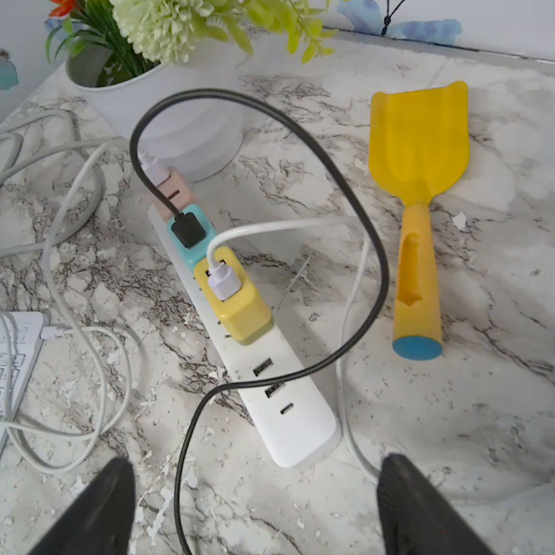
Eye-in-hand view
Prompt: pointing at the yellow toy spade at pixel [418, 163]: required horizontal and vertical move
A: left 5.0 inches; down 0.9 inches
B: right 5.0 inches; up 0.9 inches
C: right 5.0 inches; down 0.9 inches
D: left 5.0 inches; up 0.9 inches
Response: B

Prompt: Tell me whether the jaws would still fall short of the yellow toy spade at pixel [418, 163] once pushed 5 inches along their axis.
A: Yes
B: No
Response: A

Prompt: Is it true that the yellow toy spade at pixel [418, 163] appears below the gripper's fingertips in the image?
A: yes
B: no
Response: B

